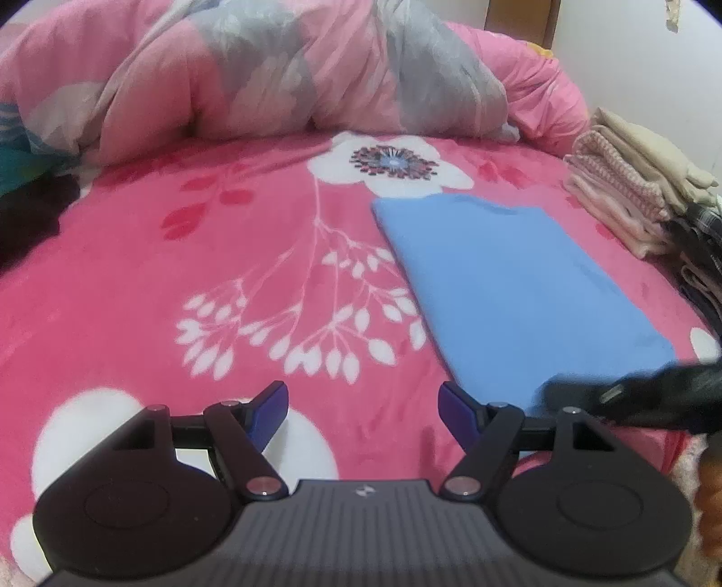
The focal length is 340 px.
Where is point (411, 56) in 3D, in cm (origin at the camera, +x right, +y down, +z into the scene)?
(8.5, -43.6, 46.0)

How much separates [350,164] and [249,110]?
172 millimetres

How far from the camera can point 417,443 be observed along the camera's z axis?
0.563 ft

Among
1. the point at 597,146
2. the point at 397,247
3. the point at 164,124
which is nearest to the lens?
the point at 397,247

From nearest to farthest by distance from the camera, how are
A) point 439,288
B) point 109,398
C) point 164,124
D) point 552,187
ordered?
point 109,398, point 439,288, point 164,124, point 552,187

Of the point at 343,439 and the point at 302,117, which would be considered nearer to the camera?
the point at 343,439

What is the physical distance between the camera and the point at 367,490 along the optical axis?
0.198ft

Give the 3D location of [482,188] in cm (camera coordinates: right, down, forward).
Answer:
(17.7, -17.5, 45.1)

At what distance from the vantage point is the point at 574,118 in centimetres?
60.2

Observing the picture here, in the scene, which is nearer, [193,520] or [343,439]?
[193,520]

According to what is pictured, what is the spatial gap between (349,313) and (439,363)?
2.80 inches

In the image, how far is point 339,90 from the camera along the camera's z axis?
43.6cm

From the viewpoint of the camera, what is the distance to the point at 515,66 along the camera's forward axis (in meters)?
0.567

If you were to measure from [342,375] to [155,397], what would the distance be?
11.7 centimetres

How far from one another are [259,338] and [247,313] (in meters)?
0.026

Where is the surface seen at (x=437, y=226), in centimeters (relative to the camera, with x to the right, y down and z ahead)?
(7.4, -7.9, 31.8)

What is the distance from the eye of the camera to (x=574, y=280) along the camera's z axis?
0.939 ft

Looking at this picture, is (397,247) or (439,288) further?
(397,247)

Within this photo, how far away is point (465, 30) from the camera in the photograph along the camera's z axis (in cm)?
53.9

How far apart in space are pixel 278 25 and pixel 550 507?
51.6 centimetres

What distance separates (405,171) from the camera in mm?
451

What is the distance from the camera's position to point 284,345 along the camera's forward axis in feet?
0.692

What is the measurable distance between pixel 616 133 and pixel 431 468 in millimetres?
588
